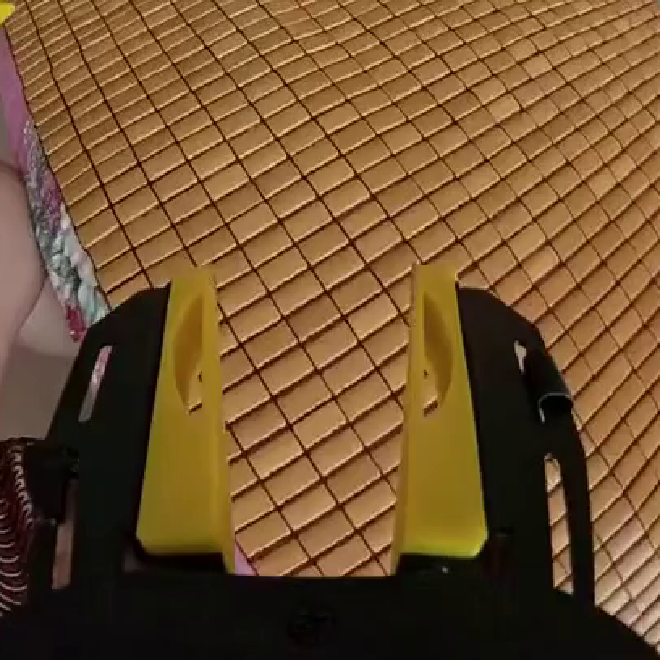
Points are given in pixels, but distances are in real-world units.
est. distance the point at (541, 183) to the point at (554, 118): 3.2 inches
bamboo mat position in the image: (442, 123)
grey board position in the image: not found
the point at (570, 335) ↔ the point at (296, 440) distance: 9.0 inches
